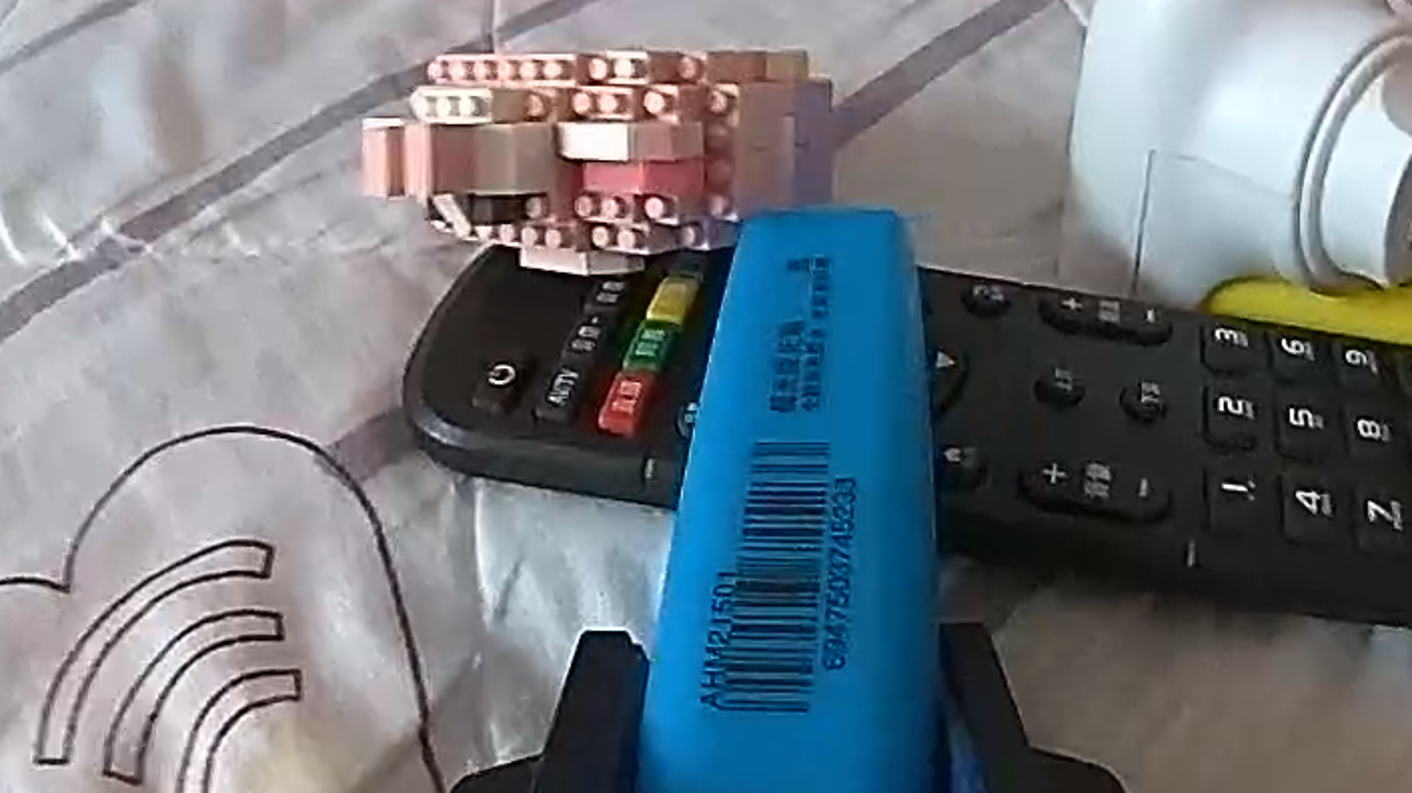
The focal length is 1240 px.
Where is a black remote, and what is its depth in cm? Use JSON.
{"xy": [1042, 435], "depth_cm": 13.4}
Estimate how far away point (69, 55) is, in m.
0.201
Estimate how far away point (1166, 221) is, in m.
0.153
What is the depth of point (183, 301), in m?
0.157
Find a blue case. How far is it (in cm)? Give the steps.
Pixel: (788, 613)
Edge pixels: (646, 689), (934, 712)
Size in pixels = √((934 − 646)² + (712 − 689)²) = 289 px
True size ≈ 2.4 cm
Depth = focal length × true size / size in pixels = 1240 × 2.4 / 289 = 10.3 cm
